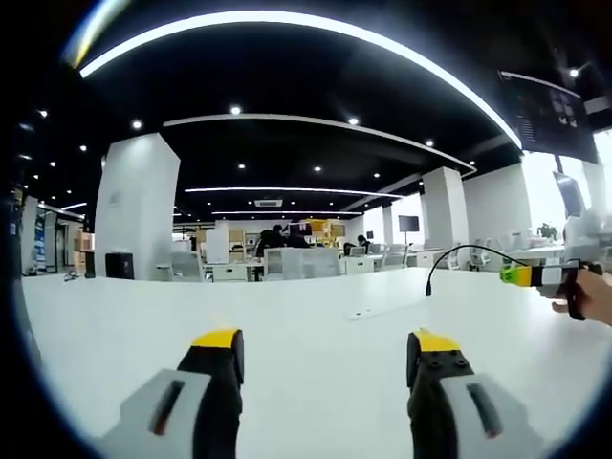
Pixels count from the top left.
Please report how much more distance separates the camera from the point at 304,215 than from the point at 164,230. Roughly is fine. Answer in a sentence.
From the camera, the point at 304,215 is more distant than the point at 164,230 by 3.4 metres.
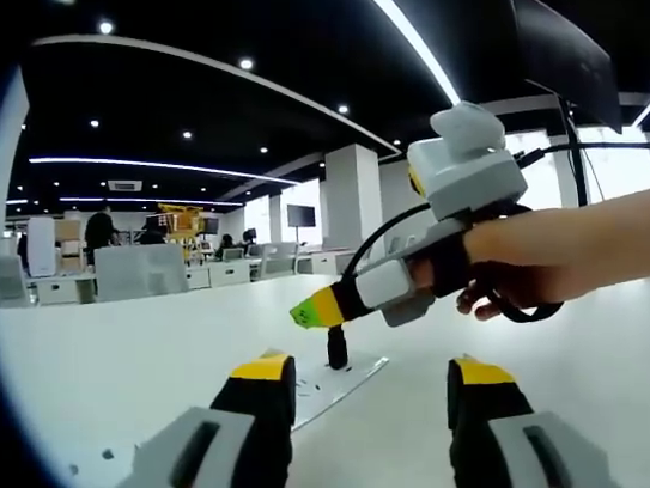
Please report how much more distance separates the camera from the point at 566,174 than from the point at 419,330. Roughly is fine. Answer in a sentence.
From the camera, the point at 566,174 is more distant than the point at 419,330 by 2.3 metres.
